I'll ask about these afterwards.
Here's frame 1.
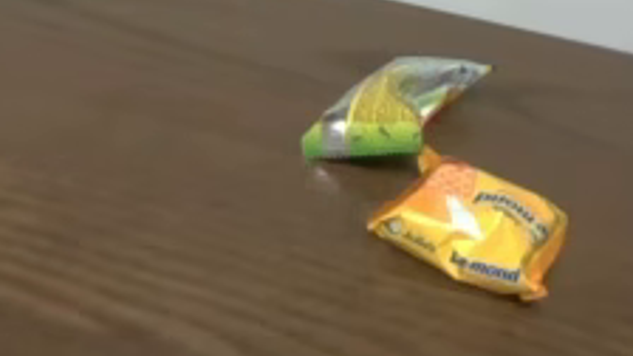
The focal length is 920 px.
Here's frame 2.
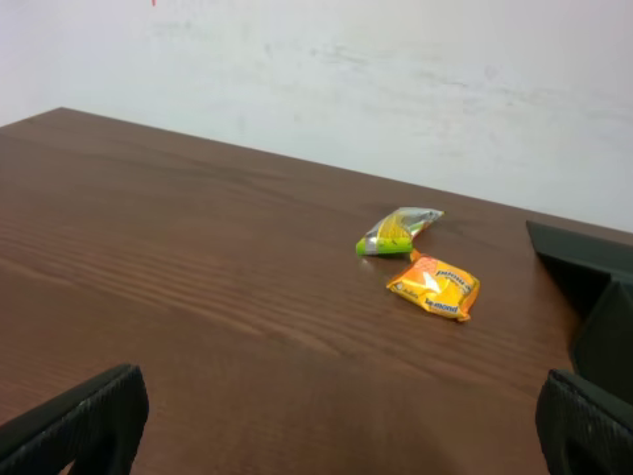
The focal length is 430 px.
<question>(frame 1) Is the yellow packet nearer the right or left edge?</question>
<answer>right</answer>
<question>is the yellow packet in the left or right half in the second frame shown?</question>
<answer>right</answer>
